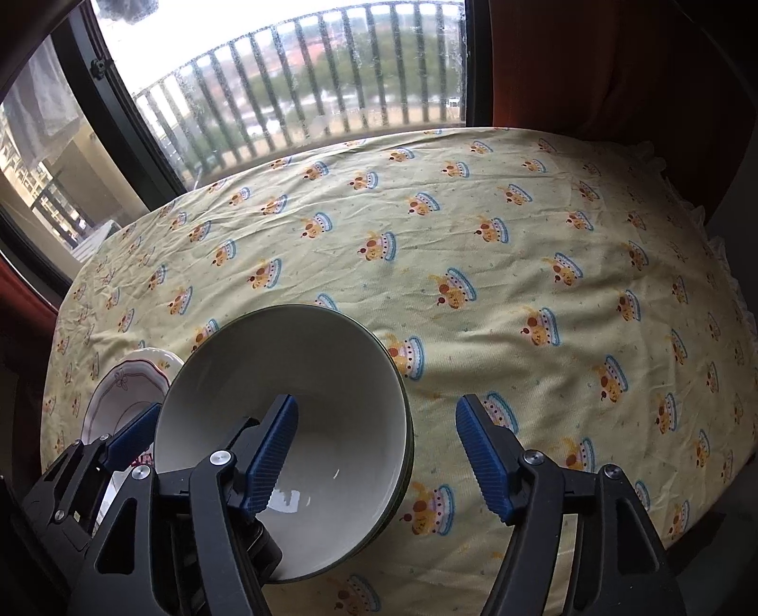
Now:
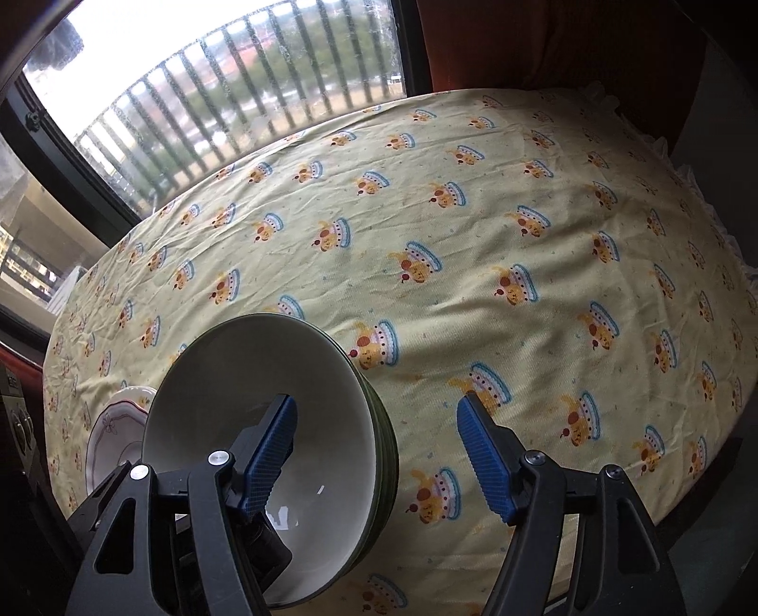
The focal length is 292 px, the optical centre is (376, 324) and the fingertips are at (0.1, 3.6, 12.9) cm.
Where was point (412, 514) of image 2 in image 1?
[405, 523]
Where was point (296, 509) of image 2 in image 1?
[308, 493]
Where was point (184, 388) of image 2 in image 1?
[211, 367]
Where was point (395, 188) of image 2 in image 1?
[444, 214]
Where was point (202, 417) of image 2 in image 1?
[225, 397]
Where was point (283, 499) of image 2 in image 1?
[295, 483]
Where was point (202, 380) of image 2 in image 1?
[231, 362]
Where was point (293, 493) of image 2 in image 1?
[307, 478]
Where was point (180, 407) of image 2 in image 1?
[203, 385]
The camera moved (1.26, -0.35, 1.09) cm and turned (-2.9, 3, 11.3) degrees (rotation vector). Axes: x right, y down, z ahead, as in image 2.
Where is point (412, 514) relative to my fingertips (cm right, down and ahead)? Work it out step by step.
Same point in image 1: (405, 523)
Lens distortion: too large to triangulate
Depth by eye ≈ 16.1 cm
Right of the camera ≈ 2.3 cm
Down from the camera ≈ 12.4 cm
Offset = (right, down, depth) − fingertips = (2.3, 12.4, 16.1) − (0.1, 3.6, 12.9) = (2.2, 8.8, 3.2) cm
Is that point where the fingertips would close? no
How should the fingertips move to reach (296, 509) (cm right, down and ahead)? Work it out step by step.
Same point in image 1: (308, 493)
Lens distortion: too large to triangulate
Depth by eye ≈ 12.7 cm
Right of the camera ≈ -4.2 cm
Down from the camera ≈ 9.7 cm
Offset = (right, down, depth) − fingertips = (-4.2, 9.7, 12.7) − (0.1, 3.6, 12.9) = (-4.3, 6.1, -0.2) cm
Is that point where the fingertips would close? no
